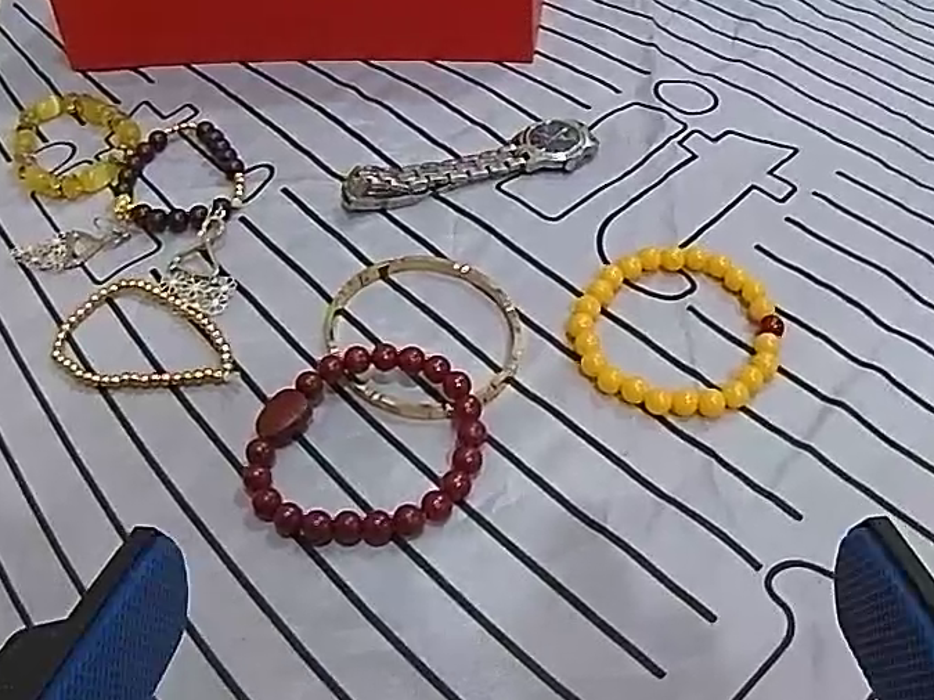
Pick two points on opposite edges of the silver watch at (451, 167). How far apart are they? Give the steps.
Real size ≈ 9.3 cm
Edges: (340, 191), (595, 137)
Size in the image = √((595 - 340)² + (191 - 137)²) = 261 px
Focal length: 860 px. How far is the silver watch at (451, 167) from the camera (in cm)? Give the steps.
Depth = focal length · real size / size in the image = 860 · 9.3 / 261 = 30.6 cm
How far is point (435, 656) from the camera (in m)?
0.186
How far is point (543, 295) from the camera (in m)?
0.264
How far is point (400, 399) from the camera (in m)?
0.240
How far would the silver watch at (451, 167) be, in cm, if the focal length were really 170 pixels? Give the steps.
Depth = focal length · real size / size in the image = 170 · 9.3 / 261 = 6.1 cm
